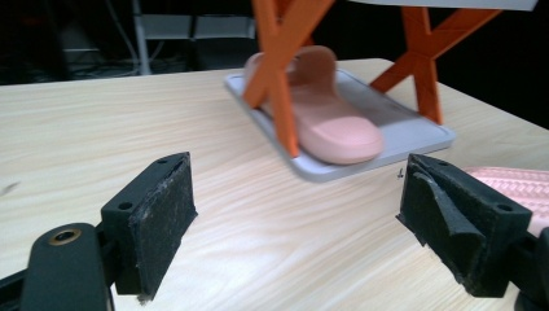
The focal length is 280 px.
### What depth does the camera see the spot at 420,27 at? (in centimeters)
It's about 38.3 centimeters away.

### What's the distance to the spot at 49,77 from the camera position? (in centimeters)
It's 158.0 centimeters away.

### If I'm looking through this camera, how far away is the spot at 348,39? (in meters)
Depth: 1.296 meters.

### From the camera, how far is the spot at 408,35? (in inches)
I'd say 15.8 inches.

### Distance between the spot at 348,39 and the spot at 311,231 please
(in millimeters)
My estimate is 1261 millimeters.

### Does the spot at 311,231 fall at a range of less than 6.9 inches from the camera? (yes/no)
No.

